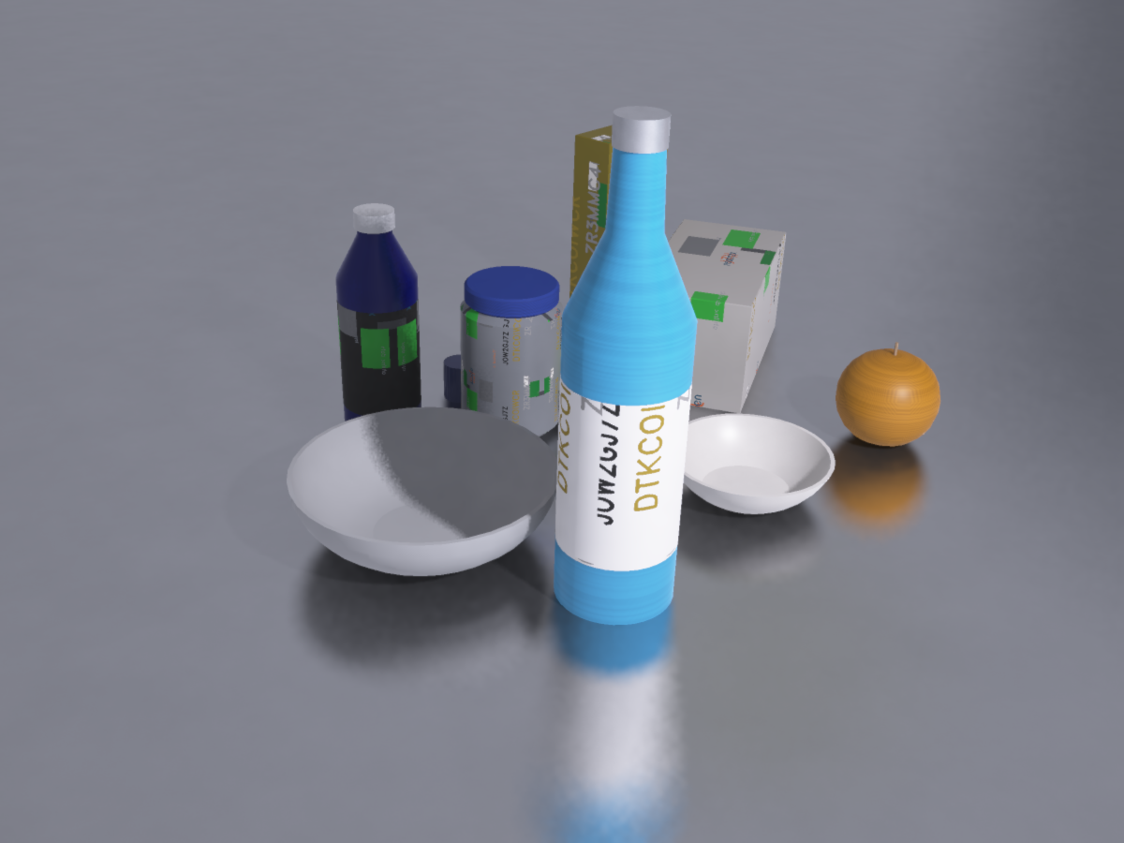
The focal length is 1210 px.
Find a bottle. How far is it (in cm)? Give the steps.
Location: (377, 318)
Edge pixels: (337, 313), (418, 308)
Size in pixels = √((418 - 337)² + (313 - 308)²) = 81 px
Actual size ≈ 5.9 cm
Distance = focal length · actual size / size in pixels = 1210 · 5.9 / 81 = 88.1 cm
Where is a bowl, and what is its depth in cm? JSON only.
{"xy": [754, 463], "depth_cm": 90.1}
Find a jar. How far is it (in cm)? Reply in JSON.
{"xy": [511, 346], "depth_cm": 88.5}
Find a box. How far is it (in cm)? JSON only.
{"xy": [729, 304], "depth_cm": 94.2}
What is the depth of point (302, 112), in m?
1.791
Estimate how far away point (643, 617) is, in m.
0.736
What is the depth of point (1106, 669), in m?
0.711
